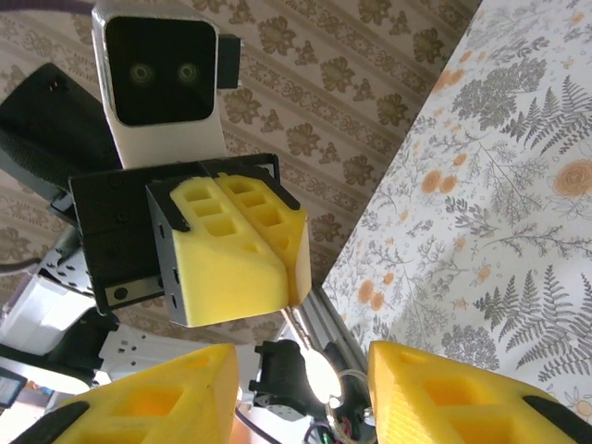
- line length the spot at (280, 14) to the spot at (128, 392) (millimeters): 713
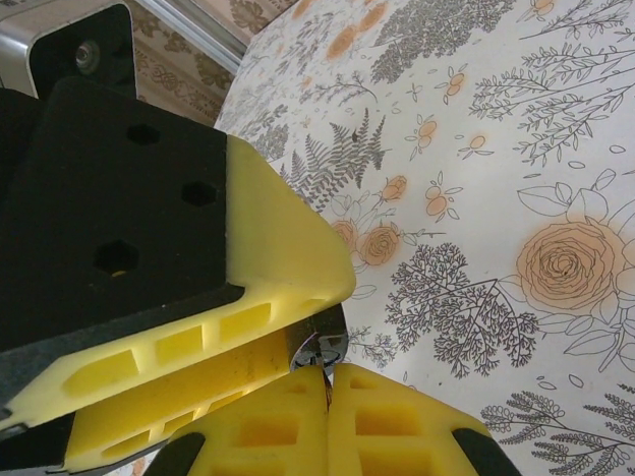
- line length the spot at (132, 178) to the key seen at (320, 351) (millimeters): 53
